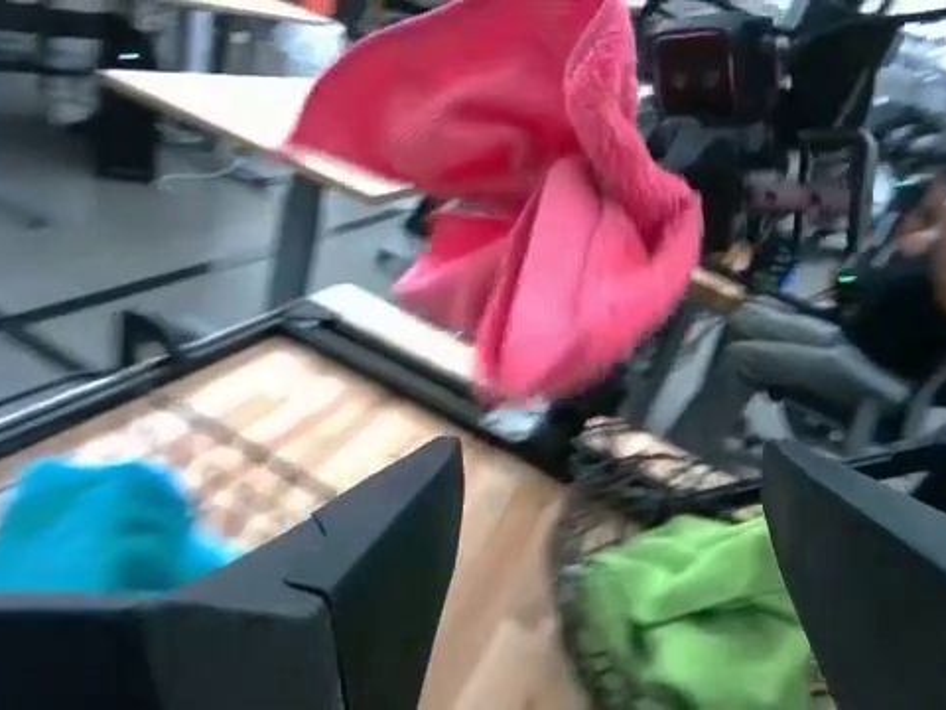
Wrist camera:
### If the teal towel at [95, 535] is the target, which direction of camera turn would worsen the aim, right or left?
right

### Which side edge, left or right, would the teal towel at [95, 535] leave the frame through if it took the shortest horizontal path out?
left

